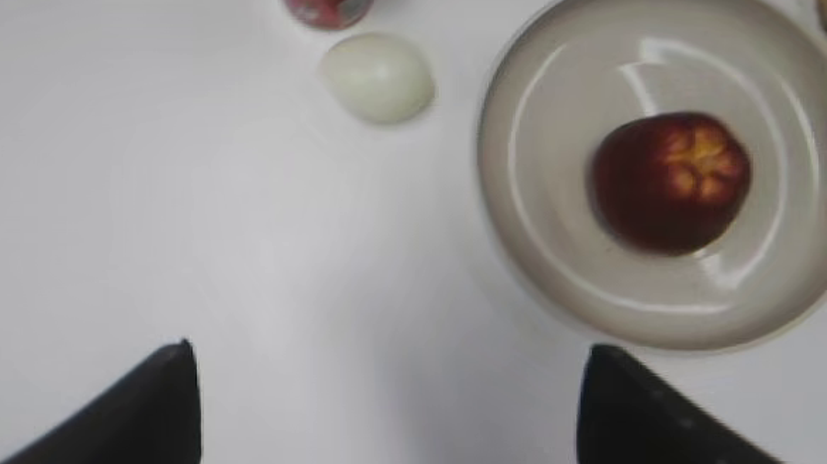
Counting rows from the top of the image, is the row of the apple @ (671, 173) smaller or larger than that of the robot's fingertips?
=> smaller
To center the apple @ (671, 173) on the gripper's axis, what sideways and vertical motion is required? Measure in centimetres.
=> right by 13.9 centimeters, down by 3.1 centimeters
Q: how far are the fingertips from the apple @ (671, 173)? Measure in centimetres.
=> 26.3 centimeters
